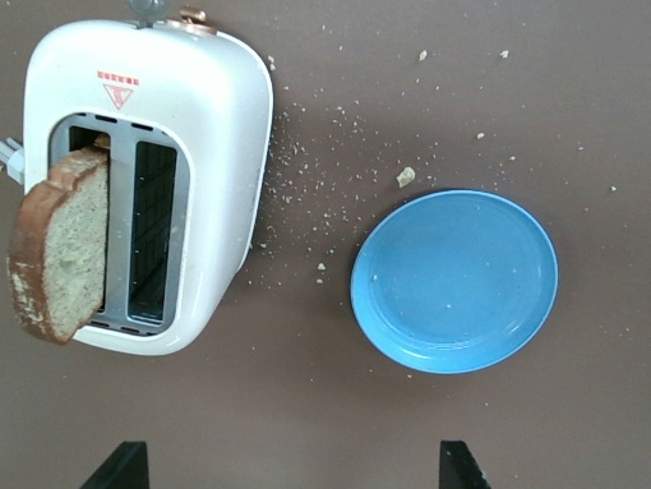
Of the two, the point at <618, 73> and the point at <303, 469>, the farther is the point at <303, 469>.
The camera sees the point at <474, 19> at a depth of 41.3 centimeters.
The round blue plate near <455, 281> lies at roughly 49.5 centimeters from the camera.
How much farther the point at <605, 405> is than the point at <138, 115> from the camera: 25.4 centimeters.
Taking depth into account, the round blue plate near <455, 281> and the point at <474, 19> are 23.7 centimeters apart.
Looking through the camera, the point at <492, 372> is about 53.9 centimeters away.
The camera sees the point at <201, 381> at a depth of 56.3 centimeters.
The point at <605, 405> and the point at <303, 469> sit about 36.4 centimeters from each other.
